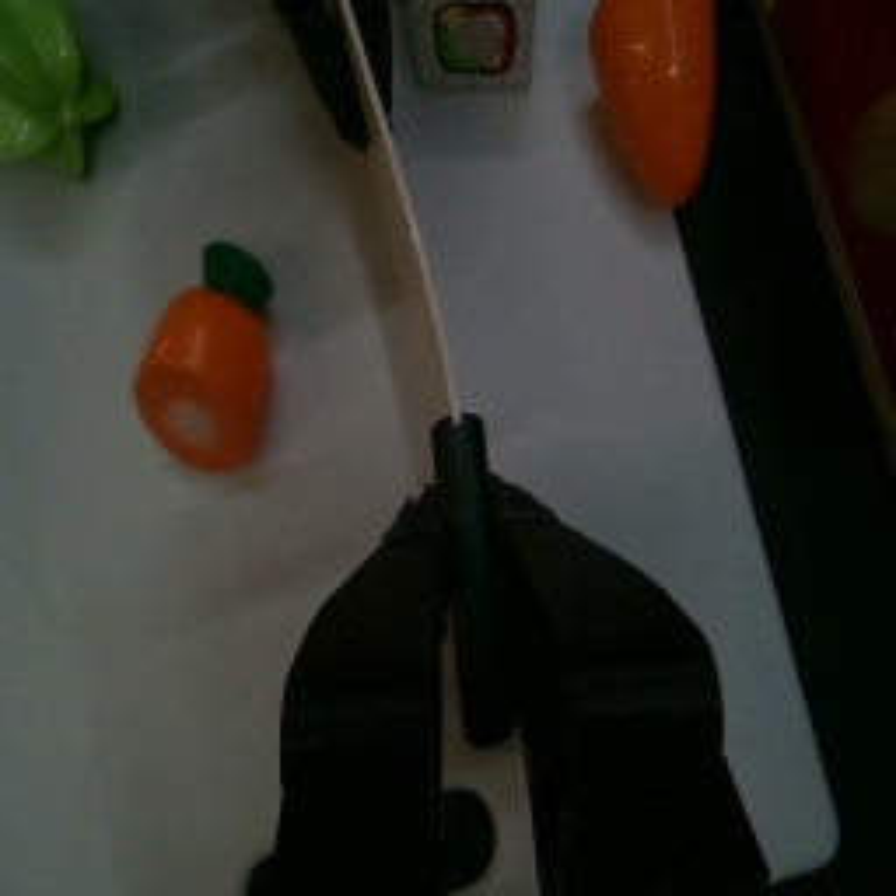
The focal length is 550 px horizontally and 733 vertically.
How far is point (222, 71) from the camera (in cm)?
20.6
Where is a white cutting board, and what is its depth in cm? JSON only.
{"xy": [155, 614], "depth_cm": 18.7}
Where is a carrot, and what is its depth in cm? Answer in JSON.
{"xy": [656, 61], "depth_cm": 15.9}
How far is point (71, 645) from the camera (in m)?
0.189
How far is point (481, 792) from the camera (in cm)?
17.3
